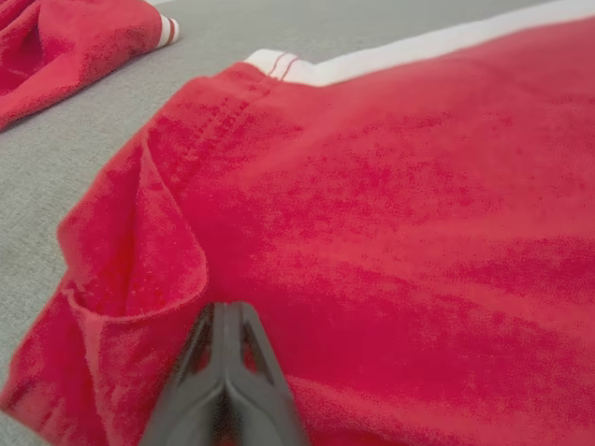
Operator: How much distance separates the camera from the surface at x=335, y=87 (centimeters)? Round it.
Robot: Roughly 14 centimeters
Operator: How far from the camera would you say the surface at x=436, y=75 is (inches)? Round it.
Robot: Roughly 5 inches
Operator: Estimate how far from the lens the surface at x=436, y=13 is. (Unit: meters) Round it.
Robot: Roughly 0.29 meters
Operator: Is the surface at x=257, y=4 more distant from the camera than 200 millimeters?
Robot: Yes
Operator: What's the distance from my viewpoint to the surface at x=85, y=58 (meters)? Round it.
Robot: Roughly 0.31 meters
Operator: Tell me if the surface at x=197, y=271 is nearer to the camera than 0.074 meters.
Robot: No
